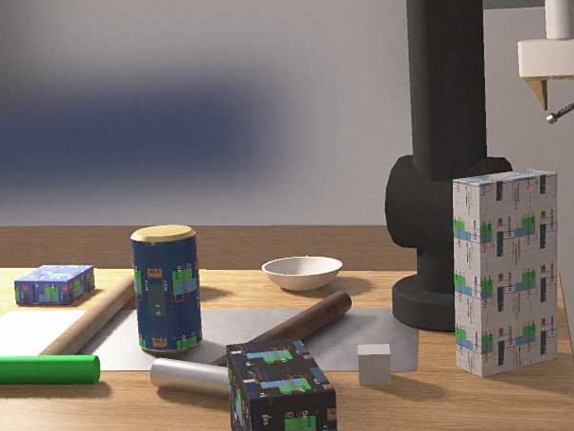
Could you estimate how far the spot at pixel (398,388) is from the camera, in inches? Answer: It's roughly 34.6 inches from the lens.
What's the range from the camera to the bowl seen at (302,268), in inches? Answer: 50.6 inches from the camera.
Along the viewing direction, how far away is the block seen at (374,364), in inches? Answer: I'd say 35.0 inches.
how far away is the spot at pixel (281,421) from the block seen at (374,364)
Answer in inches. Answer: I'd say 8.8 inches.
closest to cam between the spot at pixel (281,421) and the box seen at (505,270)? Answer: Closer: the spot at pixel (281,421)
Is the spot at pixel (342,373) out past 10 inches from the camera? Reply YES or NO. Answer: YES
What's the as-the-crow-flies distance from the box seen at (505,270) to the bowl seen at (302,268), in inches? Answer: I'd say 17.1 inches.
Tell me the distance between the camera and the spot at pixel (148,275). Answer in inches. Answer: Around 39.0 inches.
